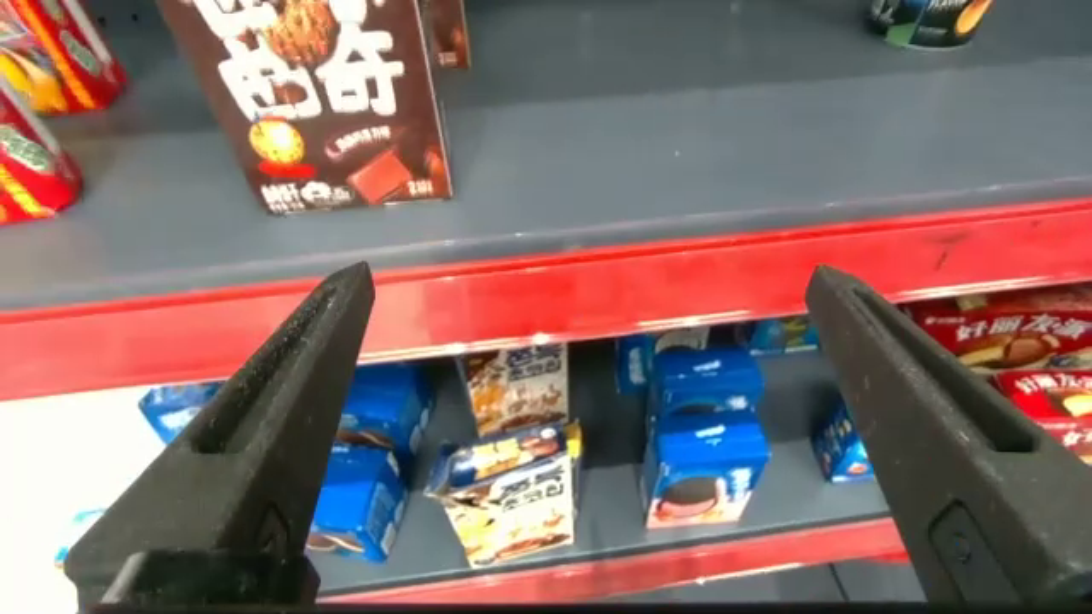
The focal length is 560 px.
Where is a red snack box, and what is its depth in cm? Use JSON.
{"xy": [309, 65], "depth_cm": 20.9}
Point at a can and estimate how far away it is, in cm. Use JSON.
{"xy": [927, 24], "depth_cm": 34.2}
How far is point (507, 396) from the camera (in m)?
0.528
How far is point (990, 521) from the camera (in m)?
0.071
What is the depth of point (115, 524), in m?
0.066
